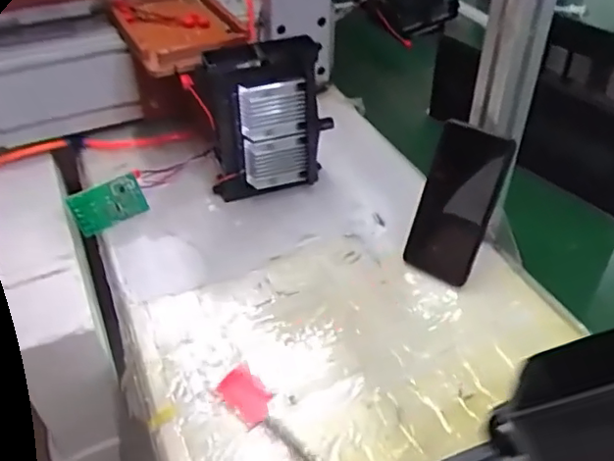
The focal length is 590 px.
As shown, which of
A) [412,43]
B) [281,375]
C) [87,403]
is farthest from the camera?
[412,43]

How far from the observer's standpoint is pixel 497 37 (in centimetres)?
54.3

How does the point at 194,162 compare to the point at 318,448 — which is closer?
the point at 318,448

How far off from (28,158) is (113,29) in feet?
0.680

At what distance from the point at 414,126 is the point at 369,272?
1.351 ft

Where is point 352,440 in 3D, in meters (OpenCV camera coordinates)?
(0.039, 0.179, 0.501)

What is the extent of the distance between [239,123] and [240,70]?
61 mm

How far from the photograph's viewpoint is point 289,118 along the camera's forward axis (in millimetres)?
678

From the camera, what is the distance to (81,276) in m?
0.644

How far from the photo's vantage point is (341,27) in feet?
3.820

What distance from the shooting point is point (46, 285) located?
2.053 feet

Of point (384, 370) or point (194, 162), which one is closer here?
point (384, 370)

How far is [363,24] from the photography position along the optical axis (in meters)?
1.150

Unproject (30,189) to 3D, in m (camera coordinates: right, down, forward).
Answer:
(-0.350, -0.052, 0.749)

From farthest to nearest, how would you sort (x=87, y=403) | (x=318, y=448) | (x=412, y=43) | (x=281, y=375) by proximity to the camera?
(x=412, y=43), (x=87, y=403), (x=281, y=375), (x=318, y=448)

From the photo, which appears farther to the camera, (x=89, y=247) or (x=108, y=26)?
(x=108, y=26)

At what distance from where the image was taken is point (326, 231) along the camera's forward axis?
2.303 ft

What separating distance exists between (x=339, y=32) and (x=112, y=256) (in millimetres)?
703

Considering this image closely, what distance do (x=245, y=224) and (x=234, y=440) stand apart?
0.950 feet

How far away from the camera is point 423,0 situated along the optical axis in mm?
1104

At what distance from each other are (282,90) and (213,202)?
0.169m

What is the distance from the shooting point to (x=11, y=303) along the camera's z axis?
606mm

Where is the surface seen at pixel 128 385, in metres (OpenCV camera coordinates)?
(-0.173, 0.151, 0.574)
